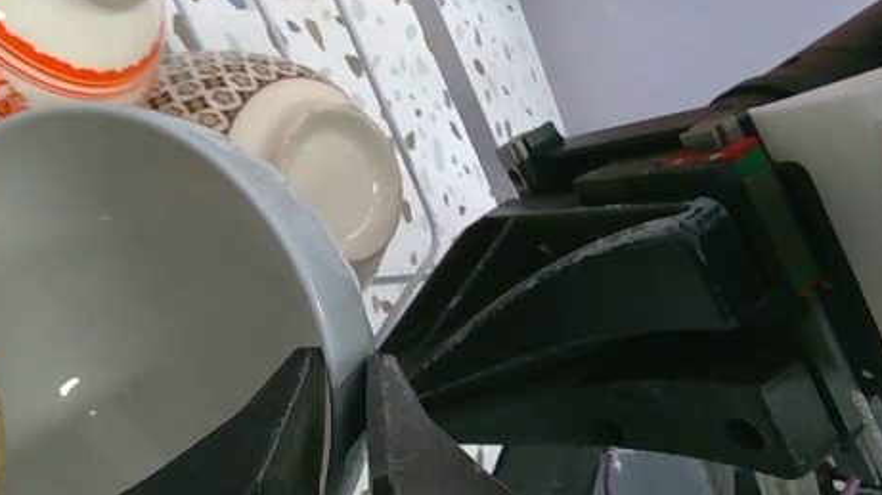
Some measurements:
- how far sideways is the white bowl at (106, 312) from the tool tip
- left: 5.7cm
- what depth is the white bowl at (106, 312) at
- 17.5cm
